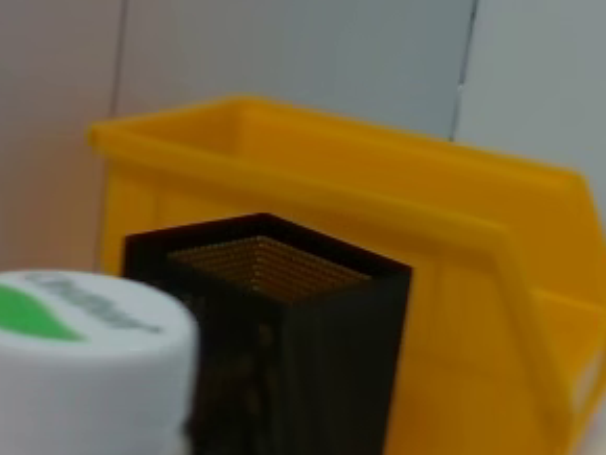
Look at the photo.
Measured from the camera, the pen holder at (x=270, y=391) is 15.7 inches away.
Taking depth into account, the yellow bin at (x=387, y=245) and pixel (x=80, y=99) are 7.3 inches apart.
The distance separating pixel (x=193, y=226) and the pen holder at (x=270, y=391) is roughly 3.4 inches.
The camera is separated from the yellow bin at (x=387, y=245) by 19.4 inches.
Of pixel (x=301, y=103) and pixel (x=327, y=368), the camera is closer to pixel (x=327, y=368).
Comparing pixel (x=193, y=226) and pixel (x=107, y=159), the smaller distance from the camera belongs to pixel (x=193, y=226).
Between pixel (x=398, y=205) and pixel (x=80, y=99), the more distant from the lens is pixel (x=80, y=99).
